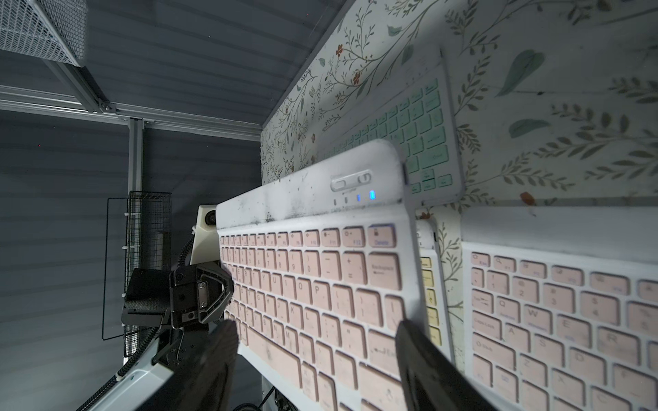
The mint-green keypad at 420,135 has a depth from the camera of 9.3 inches.
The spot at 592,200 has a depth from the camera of 5.4 inches.
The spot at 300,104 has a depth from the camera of 19.9 inches.
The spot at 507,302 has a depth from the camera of 6.7 inches.
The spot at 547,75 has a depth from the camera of 6.0 inches.
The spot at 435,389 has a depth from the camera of 2.6 inches.
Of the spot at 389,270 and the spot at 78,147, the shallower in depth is the spot at 389,270.
